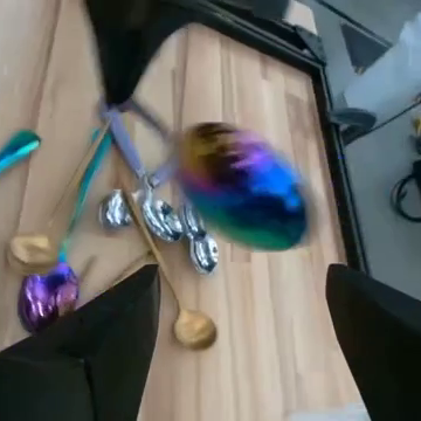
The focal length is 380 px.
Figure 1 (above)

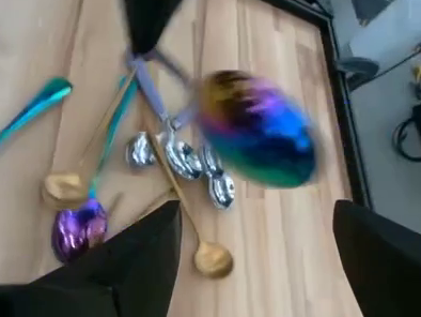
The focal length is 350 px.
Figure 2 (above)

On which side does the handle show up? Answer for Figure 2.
left
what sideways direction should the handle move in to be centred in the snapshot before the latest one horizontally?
right
